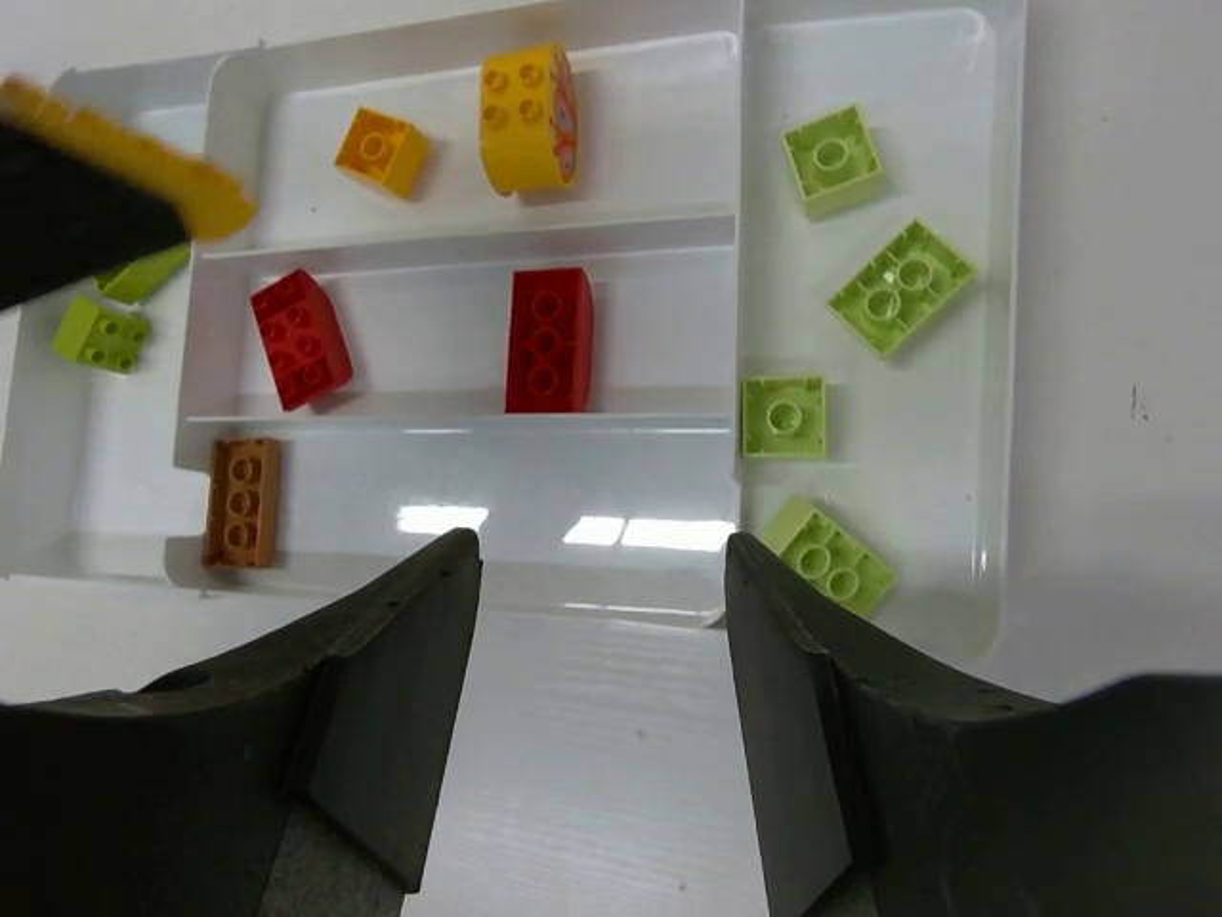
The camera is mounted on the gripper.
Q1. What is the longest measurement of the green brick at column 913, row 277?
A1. 1.8 in.

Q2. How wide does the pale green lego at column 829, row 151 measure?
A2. 1.3 in.

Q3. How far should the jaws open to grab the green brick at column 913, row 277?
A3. 1.2 in.

